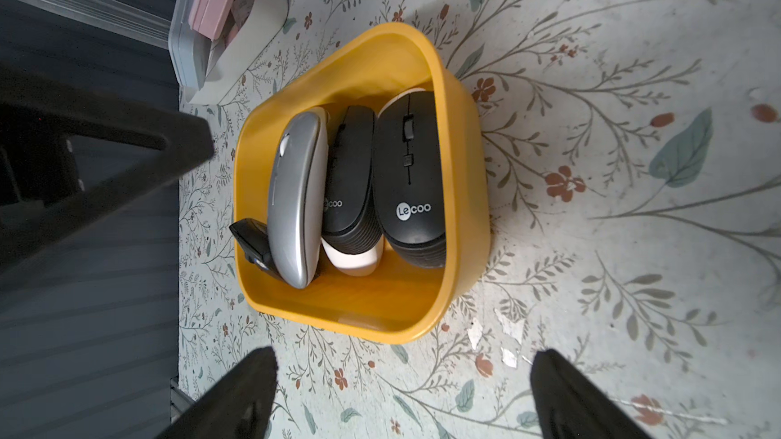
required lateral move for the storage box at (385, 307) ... left
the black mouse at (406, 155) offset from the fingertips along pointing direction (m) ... 0.10
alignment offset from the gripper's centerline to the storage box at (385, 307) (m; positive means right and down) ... -0.02, 0.07
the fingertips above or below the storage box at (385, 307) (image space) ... below
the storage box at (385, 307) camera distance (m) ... 0.20
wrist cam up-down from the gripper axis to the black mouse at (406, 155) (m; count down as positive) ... -0.03
